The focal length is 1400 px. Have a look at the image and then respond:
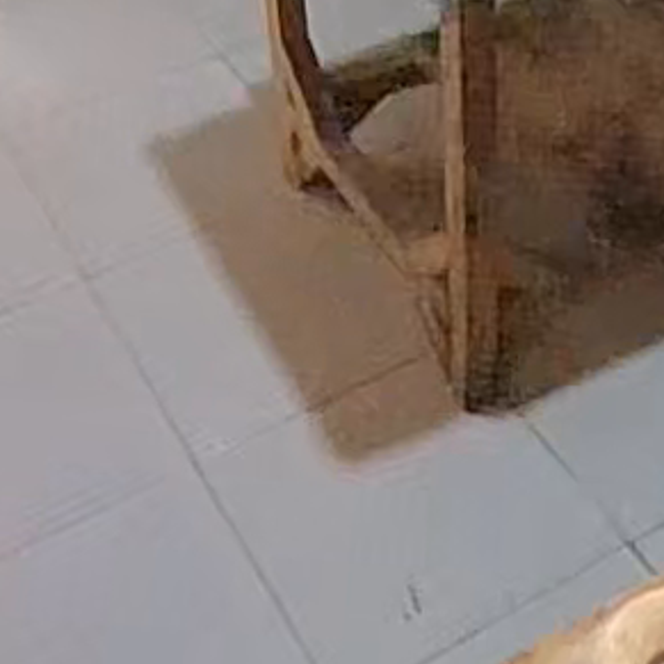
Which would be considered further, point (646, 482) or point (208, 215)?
point (208, 215)

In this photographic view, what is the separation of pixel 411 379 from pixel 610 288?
1.031ft

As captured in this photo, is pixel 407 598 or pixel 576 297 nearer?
pixel 407 598

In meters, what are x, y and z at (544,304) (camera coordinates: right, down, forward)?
(0.301, -0.038, 1.979)

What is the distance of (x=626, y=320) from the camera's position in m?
2.009

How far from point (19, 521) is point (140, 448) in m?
0.169

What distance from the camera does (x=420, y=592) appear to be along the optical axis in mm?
1815

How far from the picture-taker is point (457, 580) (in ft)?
5.976

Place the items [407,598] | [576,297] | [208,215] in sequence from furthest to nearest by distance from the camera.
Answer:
[208,215], [576,297], [407,598]

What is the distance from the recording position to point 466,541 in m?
1.860

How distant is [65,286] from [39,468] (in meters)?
0.396

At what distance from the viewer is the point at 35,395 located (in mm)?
1931

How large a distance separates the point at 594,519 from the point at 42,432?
0.734 metres

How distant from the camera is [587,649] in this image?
1.835 feet

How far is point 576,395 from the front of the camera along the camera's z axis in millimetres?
1974

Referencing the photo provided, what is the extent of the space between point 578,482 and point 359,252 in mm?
481

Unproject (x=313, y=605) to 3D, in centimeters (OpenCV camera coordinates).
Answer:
(-1.9, 34.3, 183.8)

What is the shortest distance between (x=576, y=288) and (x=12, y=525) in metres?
0.814

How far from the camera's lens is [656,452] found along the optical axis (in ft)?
6.344

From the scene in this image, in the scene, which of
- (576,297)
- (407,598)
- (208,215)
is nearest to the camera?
(407,598)

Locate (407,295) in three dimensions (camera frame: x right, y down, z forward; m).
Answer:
(0.111, -0.054, 2.052)

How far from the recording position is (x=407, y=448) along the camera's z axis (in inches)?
77.67
